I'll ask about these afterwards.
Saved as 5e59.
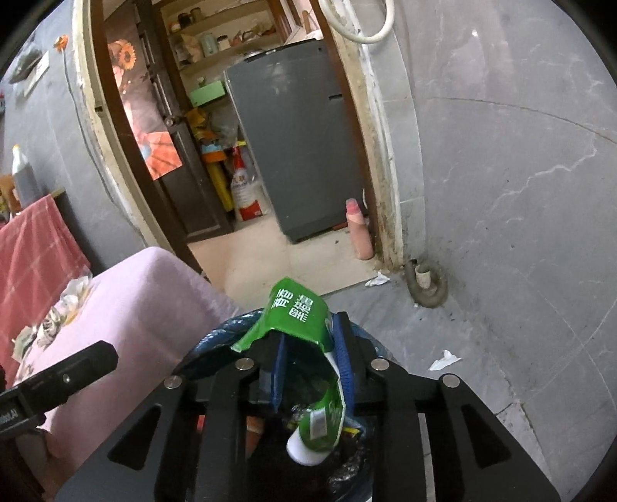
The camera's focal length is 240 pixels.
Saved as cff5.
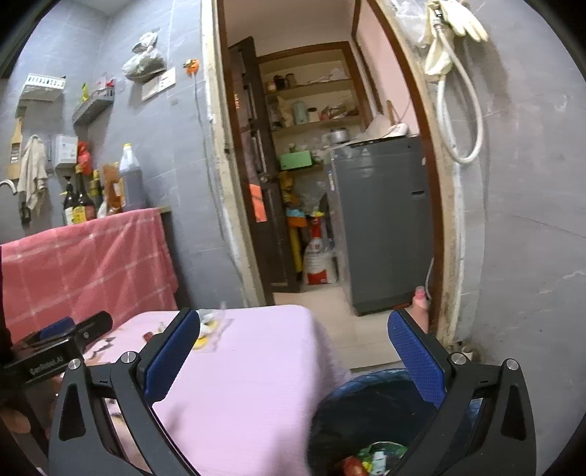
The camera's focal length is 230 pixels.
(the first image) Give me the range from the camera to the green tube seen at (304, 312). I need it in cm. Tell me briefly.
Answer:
Maybe 11.1 centimetres.
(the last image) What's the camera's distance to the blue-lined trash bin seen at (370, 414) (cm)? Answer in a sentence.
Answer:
It's roughly 31.4 centimetres from the lens.
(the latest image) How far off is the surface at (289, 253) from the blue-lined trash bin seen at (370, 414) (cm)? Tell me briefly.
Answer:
Straight line: 127.4 centimetres.
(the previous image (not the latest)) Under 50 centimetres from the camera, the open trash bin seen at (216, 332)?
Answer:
Yes.
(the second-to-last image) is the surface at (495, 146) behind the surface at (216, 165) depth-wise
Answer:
No.
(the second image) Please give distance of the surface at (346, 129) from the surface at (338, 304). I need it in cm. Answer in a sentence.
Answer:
They're about 141.6 centimetres apart.
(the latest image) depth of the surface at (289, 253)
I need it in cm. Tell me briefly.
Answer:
Estimated at 155.2 centimetres.
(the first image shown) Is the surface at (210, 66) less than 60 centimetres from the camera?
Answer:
No.
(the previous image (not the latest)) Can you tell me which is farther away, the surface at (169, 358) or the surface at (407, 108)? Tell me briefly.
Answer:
The surface at (407, 108).
